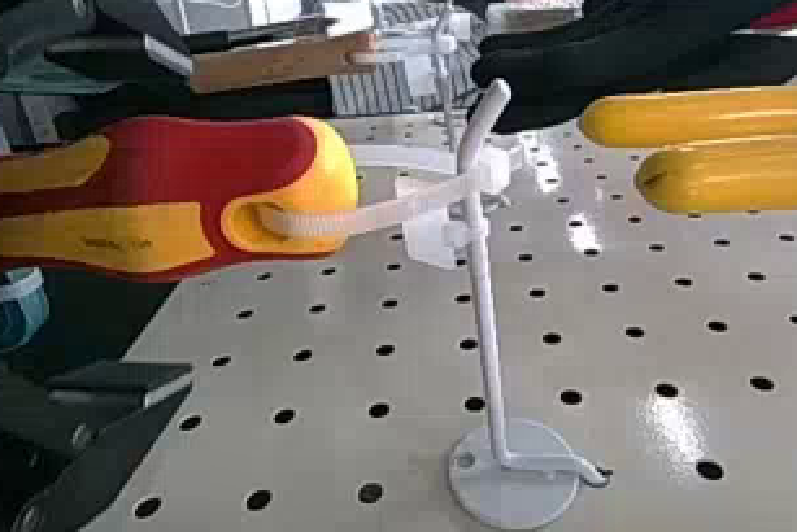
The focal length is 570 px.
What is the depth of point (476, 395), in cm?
17.4
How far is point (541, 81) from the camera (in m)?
0.232
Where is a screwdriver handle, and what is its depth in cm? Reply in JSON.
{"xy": [138, 198], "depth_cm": 9.4}
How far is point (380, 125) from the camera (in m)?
0.472
